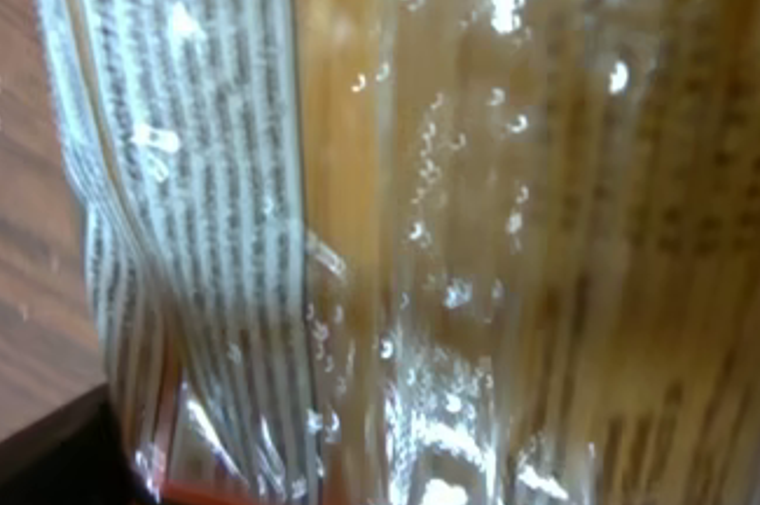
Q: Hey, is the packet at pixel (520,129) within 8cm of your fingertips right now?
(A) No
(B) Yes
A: B
